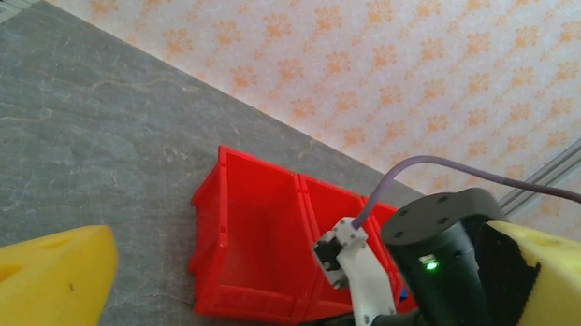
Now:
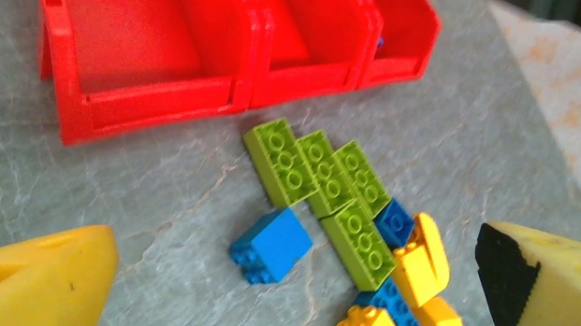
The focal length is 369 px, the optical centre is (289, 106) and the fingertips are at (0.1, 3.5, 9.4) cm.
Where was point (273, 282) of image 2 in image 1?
out of view
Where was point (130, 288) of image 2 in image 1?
out of view
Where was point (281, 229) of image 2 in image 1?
out of view
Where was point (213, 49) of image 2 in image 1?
[285, 278]
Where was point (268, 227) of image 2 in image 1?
out of view
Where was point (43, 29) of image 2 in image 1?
[210, 244]
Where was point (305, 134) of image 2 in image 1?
out of view
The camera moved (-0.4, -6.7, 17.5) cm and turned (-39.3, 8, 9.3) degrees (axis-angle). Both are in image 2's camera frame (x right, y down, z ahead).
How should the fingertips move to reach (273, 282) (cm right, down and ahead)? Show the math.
Match in image 1: out of view, so can't triangulate
Depth ≈ 23.1 cm
Right of the camera = (x - centre x) × depth / focal length = (273 - 289) × 23.1 / 369 = -1.0 cm
Down from the camera = (y - centre y) × depth / focal length = (282 - 106) × 23.1 / 369 = 11.0 cm
From the fingertips = (right, down, depth) - fingertips = (-1.0, 11.0, 23.1) - (0.1, 3.5, 9.4) = (-1.1, 7.5, 13.7) cm
Between the fingers? no
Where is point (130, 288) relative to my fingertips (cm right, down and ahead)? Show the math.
Match in image 1: out of view, so can't triangulate
Depth ≈ 21.0 cm
Right of the camera ≈ -9.1 cm
Down from the camera ≈ 10.5 cm
From the fingertips = (right, down, depth) - fingertips = (-9.1, 10.5, 21.0) - (0.1, 3.5, 9.4) = (-9.2, 7.0, 11.6) cm
Between the fingers? no
